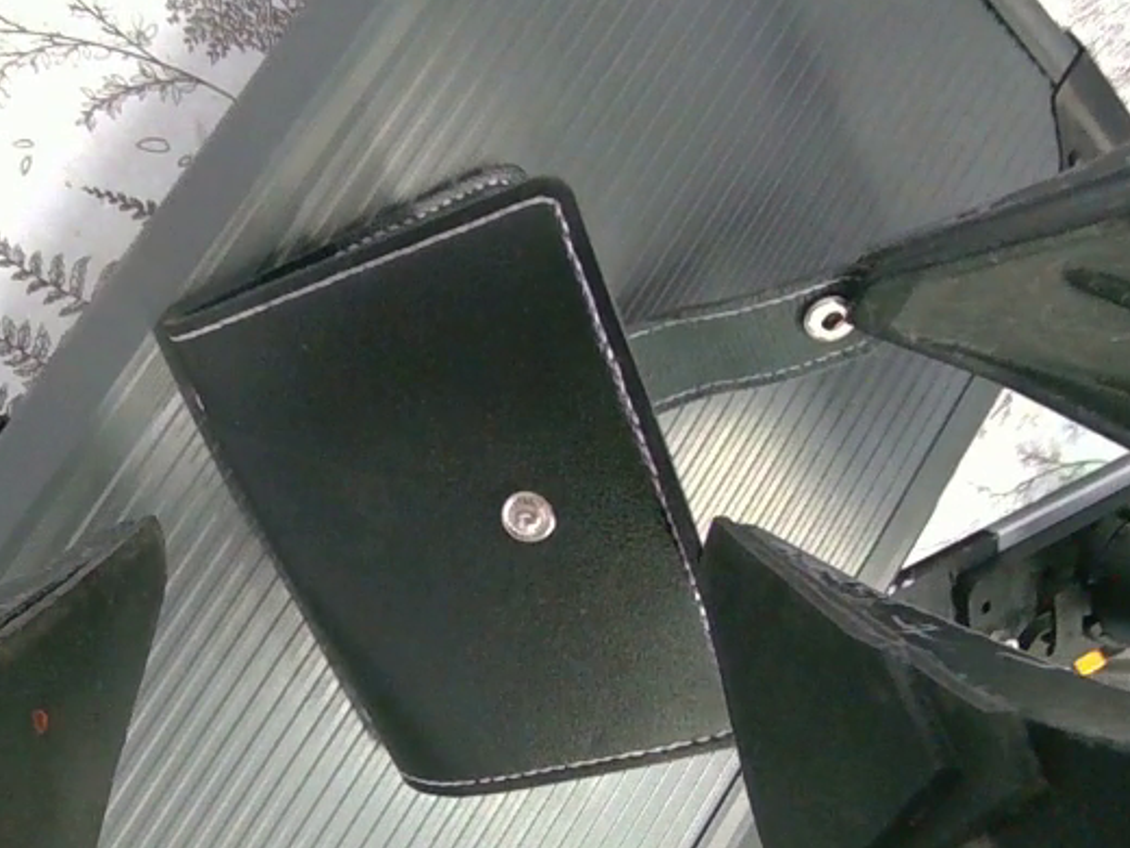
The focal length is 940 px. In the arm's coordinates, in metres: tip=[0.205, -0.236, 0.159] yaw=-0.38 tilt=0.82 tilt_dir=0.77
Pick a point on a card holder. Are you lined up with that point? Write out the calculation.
Card holder: pixel (418, 405)
Where the gripper would land, going straight down: (402, 522)
Gap right in the image ≈ 0.002 m
Gap up in the image ≈ 0.020 m
Image right, in the arm's axes = (cos(yaw), sin(yaw)) = (cos(-0.38), sin(-0.38)) = (0.929, -0.371)
Image up, in the arm's axes = (-sin(yaw), cos(yaw)) = (0.371, 0.929)
Move = gap right * image right + gap up * image up = 0.002 * (0.929, -0.371) + 0.020 * (0.371, 0.929) = (0.009, 0.018) m
New position = tip + move = (0.205, -0.236) + (0.009, 0.018) = (0.214, -0.218) m
Length of the move = sqrt(0.009^2 + 0.018^2) = 0.02012 m
Lined up (within 0.02 m)? 0.02012 >= 0.02, so no
